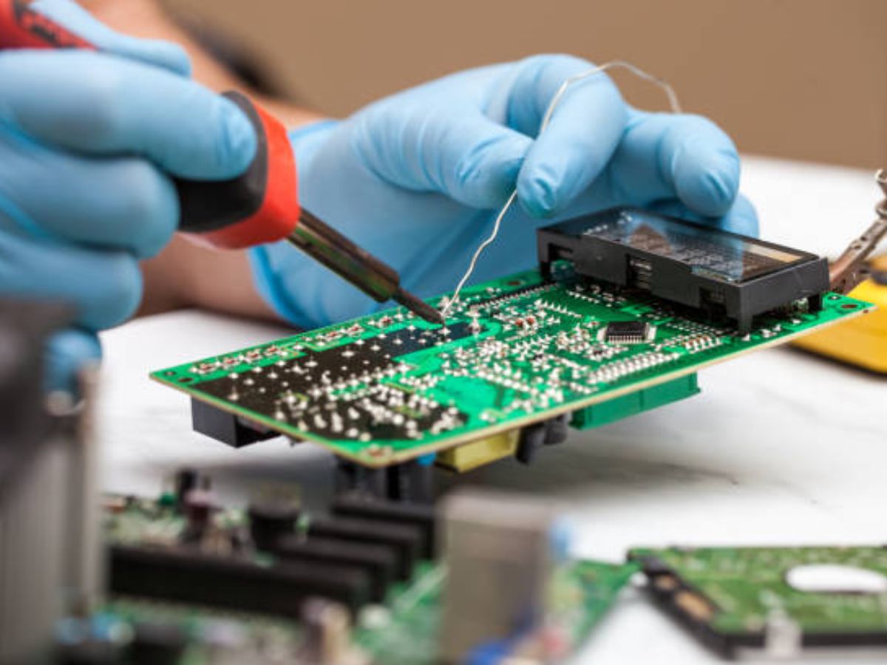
Q: I want to know how far the black component at (686, 264) is from the camera.
A: about 18.6 inches
Q: I want to know how far the motherboard at (476, 362) is from the camera.
A: about 17.8 inches
Q: I want to know how far the solder wire is from the camera.
A: about 20.6 inches
Q: I want to know how far the blue latex glove at (471, 173) is from the camera.
A: about 20.0 inches
Q: I want to know how far the yellow component at (480, 452) is from the camera.
A: about 16.8 inches
Q: I want to know how far the spot at (571, 132) is from the camera.
A: about 20.1 inches
Q: Checking: how far is the spot at (272, 203) from my camera right now?
A: about 17.4 inches
